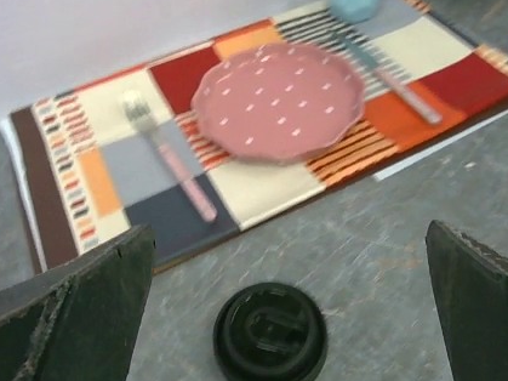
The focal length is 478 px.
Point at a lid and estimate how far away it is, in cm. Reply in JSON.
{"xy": [269, 338], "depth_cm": 36.1}
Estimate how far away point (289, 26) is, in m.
0.664
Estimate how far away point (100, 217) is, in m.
0.473
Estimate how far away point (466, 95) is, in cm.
55.2
